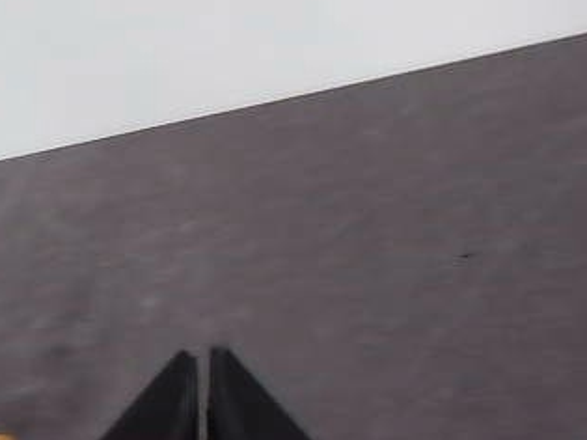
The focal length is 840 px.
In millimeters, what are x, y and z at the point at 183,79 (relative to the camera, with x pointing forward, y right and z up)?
(731, -97, 125)

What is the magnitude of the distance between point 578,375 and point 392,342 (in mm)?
86

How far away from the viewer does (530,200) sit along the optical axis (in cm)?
51.8

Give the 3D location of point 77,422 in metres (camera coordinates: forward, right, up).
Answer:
(0.424, -0.110, -0.103)

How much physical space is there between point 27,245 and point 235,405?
0.534 meters

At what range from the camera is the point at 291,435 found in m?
0.096

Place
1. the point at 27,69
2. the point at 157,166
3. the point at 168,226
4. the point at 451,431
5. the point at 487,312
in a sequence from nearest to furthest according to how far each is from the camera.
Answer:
1. the point at 451,431
2. the point at 487,312
3. the point at 168,226
4. the point at 157,166
5. the point at 27,69

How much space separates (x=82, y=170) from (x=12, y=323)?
0.691 ft

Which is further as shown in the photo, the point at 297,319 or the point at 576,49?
the point at 576,49

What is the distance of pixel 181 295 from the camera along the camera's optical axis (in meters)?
0.505

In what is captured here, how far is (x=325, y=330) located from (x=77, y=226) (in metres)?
0.244

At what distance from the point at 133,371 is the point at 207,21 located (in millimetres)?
359

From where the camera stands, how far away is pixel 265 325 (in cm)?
46.4

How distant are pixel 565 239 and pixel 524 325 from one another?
76 mm

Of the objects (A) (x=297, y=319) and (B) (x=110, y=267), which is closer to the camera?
(A) (x=297, y=319)

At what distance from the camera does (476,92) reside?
2.189ft

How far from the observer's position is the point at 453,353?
417 millimetres

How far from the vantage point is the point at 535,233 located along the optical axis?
19.21 inches

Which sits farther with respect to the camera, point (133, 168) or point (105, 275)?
point (133, 168)

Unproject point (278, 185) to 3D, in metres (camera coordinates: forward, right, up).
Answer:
(0.600, -0.011, 0.025)

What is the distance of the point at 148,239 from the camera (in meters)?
0.571

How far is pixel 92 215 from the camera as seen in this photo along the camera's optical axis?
623mm

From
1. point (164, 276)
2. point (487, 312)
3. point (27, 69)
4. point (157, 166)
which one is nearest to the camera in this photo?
point (487, 312)
